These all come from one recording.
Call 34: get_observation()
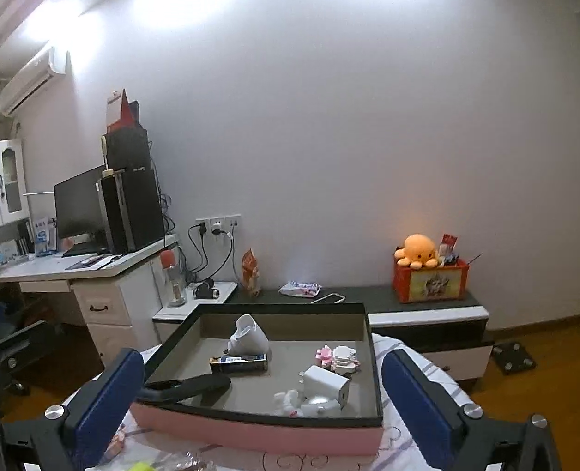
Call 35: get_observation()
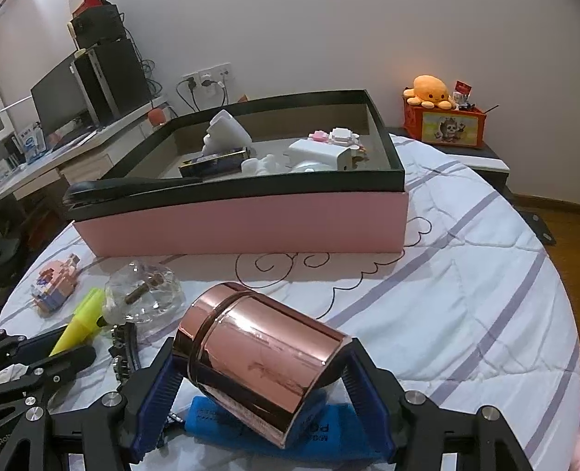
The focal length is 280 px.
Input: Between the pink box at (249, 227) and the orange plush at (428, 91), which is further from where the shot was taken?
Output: the orange plush
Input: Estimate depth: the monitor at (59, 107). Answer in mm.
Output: 1054 millimeters
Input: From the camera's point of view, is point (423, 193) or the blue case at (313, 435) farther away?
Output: point (423, 193)
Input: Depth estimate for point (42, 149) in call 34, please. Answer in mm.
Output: 1426 millimeters
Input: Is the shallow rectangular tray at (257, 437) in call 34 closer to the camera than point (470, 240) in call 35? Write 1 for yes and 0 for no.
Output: 0
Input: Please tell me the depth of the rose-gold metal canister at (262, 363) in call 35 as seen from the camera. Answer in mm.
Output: 74 millimeters
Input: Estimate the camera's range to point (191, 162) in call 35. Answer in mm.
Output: 296 millimeters
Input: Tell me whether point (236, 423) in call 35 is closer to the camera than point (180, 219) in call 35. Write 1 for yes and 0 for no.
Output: 1
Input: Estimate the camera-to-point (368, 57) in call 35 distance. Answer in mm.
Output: 995 millimeters
